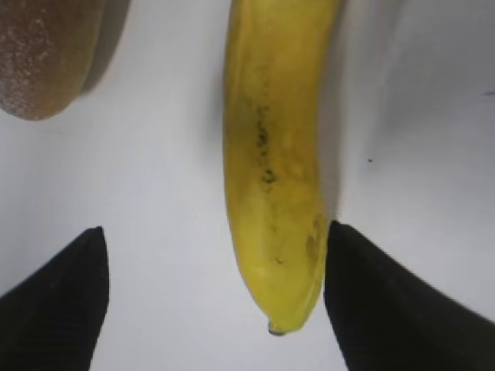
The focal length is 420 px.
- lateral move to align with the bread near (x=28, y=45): 62 millimetres to the left.
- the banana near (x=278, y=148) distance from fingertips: 41 millimetres.
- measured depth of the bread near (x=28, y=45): 144 millimetres.
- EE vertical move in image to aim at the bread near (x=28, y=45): Up.
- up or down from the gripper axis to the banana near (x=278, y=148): Up.
